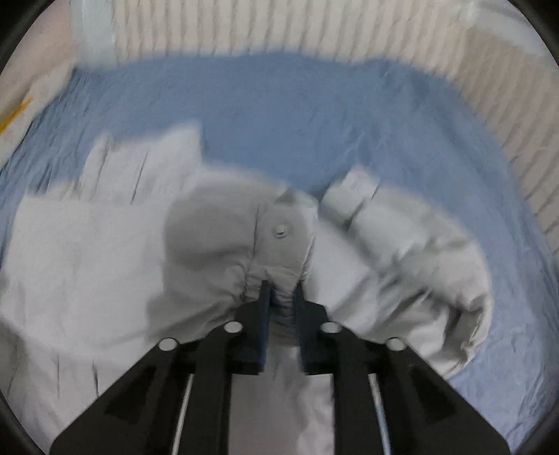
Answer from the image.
the point at (305, 319) or the point at (350, 96) nearer to camera
the point at (305, 319)
How far off is the point at (344, 131) from whoever took this picture? [centimeters]
39.8 centimetres
distance from camera to the point at (426, 158)? [centimeters]
39.7 centimetres
Which lies at a shorter distance from the camera: the point at (331, 133) or the point at (323, 250)?
the point at (323, 250)
Depth reading at the point at (240, 347)? [centimeters]
6.9 centimetres
Now find how far the point at (240, 347) is from the point at (350, 96). [centimeters]
64.0 centimetres
Not the pixel distance, the real one: how far is the point at (426, 158) from the point at (344, 131)? [centimeters]
20.7 centimetres
